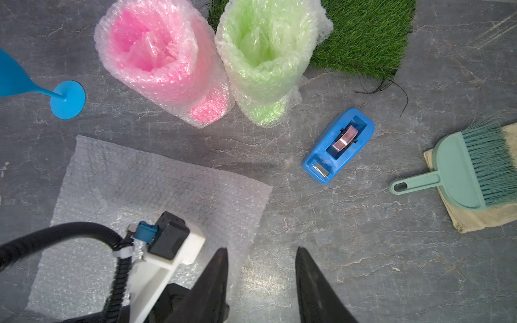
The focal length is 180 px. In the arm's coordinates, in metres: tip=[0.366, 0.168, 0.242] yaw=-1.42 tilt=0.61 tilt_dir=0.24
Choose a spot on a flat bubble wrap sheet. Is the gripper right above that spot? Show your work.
Flat bubble wrap sheet: pixel (157, 190)
Going straight down, the gripper lands at: (268, 207)
Gap right in the picture ≈ -0.205 m
Gap up in the picture ≈ 0.026 m
Picture right, in the arm's axes = (cos(yaw), sin(yaw)) = (cos(-1.42), sin(-1.42)) = (0.150, -0.989)
Picture up, in the arm's axes = (-sin(yaw), cos(yaw)) = (0.989, 0.150)
Move = gap right × picture right + gap up × picture up = -0.205 × (0.150, -0.989) + 0.026 × (0.989, 0.150) = (-0.005, 0.207) m
Goal = tip + move = (0.366, 0.168) + (-0.005, 0.207) = (0.361, 0.375) m
Length of the move = √((-0.005)² + 0.207²) = 0.207 m
Lined up (within 0.02 m)? 0.207 ≥ 0.02, so no
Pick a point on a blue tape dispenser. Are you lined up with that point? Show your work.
Blue tape dispenser: pixel (339, 145)
Going straight down, the gripper lands at: (268, 207)
Gap right in the picture ≈ 0.108 m
Gap up in the picture ≈ 0.093 m
Picture right, in the arm's axes = (cos(yaw), sin(yaw)) = (cos(-1.42), sin(-1.42)) = (0.150, -0.989)
Picture up, in the arm's axes = (-sin(yaw), cos(yaw)) = (0.989, 0.150)
Move = gap right × picture right + gap up × picture up = 0.108 × (0.150, -0.989) + 0.093 × (0.989, 0.150) = (0.108, -0.093) m
Goal = tip + move = (0.366, 0.168) + (0.108, -0.093) = (0.474, 0.075) m
Length of the move = √(0.108² + (-0.093)²) = 0.143 m
Lined up (within 0.02 m)? 0.143 ≥ 0.02, so no
